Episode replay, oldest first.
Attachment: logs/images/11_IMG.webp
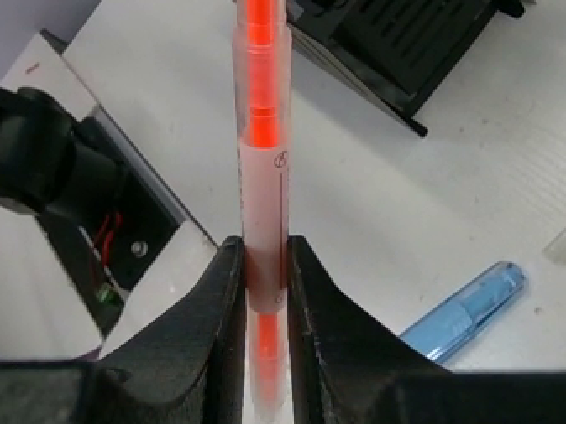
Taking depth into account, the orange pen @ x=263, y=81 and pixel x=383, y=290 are 323 millimetres apart.
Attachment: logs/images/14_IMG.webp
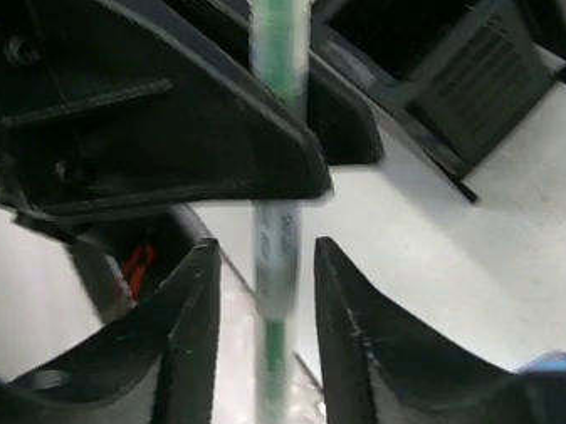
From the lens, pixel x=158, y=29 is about 121 millimetres away.
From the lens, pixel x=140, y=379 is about 74 millimetres away.
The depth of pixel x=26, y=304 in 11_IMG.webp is 625 millimetres.
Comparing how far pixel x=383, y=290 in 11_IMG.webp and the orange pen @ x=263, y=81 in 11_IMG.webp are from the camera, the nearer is the orange pen @ x=263, y=81 in 11_IMG.webp.
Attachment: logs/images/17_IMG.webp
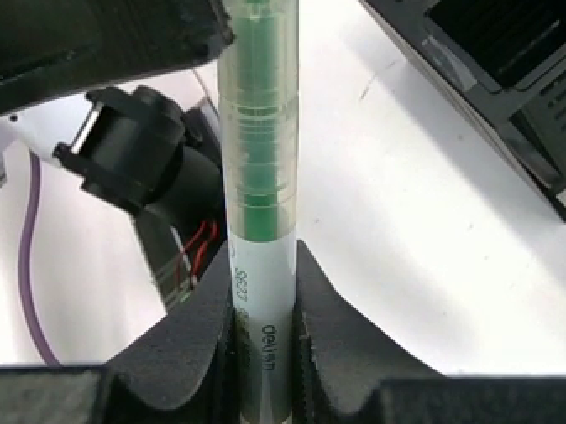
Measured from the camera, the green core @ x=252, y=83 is 75 millimetres away.
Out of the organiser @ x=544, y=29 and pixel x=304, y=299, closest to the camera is pixel x=304, y=299.
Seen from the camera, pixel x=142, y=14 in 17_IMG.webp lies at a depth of 78 millimetres.
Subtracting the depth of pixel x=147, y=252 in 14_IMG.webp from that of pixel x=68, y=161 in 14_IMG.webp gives -403 millimetres.
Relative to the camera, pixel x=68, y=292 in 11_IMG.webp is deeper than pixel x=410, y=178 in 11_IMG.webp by 162 millimetres.
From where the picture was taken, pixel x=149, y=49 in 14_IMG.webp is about 124 millimetres away.
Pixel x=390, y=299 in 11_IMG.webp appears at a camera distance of 418 millimetres.
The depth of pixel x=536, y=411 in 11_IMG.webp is 34 millimetres.
